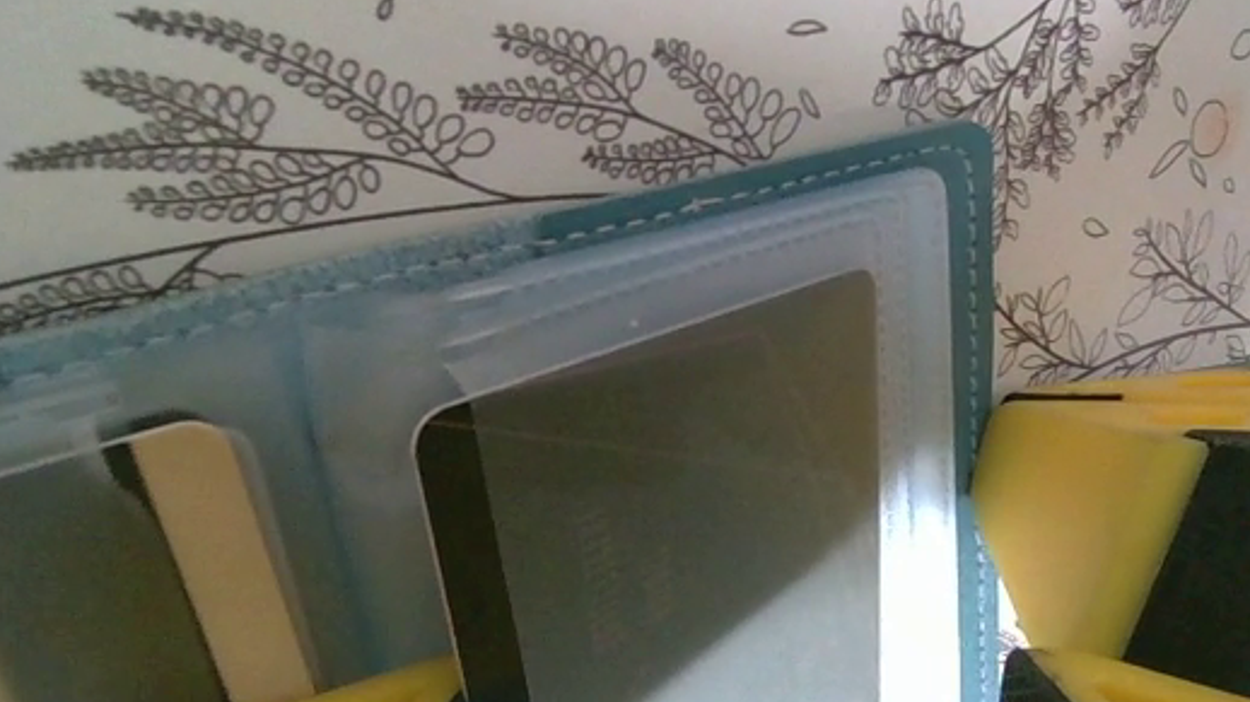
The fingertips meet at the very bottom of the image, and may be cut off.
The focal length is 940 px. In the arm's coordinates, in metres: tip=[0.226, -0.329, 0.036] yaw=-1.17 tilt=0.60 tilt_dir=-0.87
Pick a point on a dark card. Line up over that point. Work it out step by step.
Dark card: at (659, 563)
Going straight down, the gripper lands at: (725, 660)
Offset right in the image: about -0.008 m
Offset up in the image: about 0.014 m
Image right, in the arm's axes = (cos(yaw), sin(yaw)) = (cos(-1.17), sin(-1.17)) = (0.390, -0.921)
Image up, in the arm's axes = (-sin(yaw), cos(yaw)) = (0.921, 0.390)
Move = offset right * image right + offset up * image up = -0.008 * (0.390, -0.921) + 0.014 * (0.921, 0.390) = (0.010, 0.013) m
Goal = tip + move = (0.226, -0.329) + (0.010, 0.013) = (0.236, -0.316) m
Distance to move = sqrt(0.010^2 + 0.013^2) = 0.016 m
Lined up before moving (within 0.02 m)? 0.016 < 0.02, so yes
